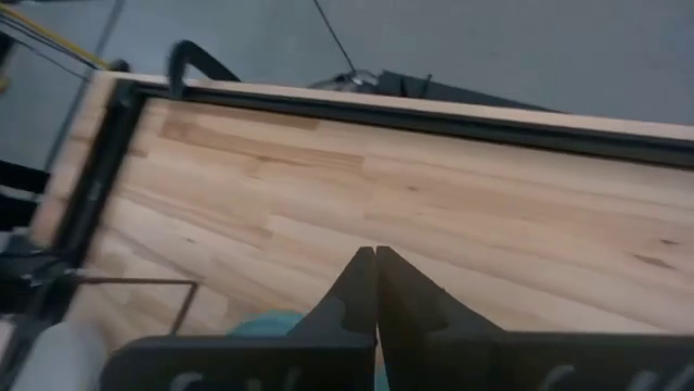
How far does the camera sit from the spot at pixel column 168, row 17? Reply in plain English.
From the lens, the spot at pixel column 168, row 17 is about 213.2 cm away.
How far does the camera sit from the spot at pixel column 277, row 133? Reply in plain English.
From the lens, the spot at pixel column 277, row 133 is about 48.2 cm away.
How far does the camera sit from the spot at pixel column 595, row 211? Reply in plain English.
From the lens, the spot at pixel column 595, row 211 is about 31.6 cm away.
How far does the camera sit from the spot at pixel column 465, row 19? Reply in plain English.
From the lens, the spot at pixel column 465, row 19 is about 134.2 cm away.
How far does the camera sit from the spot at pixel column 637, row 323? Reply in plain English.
From the lens, the spot at pixel column 637, row 323 is about 28.6 cm away.
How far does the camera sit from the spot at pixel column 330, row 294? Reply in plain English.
From the lens, the spot at pixel column 330, row 294 is about 7.3 cm away.
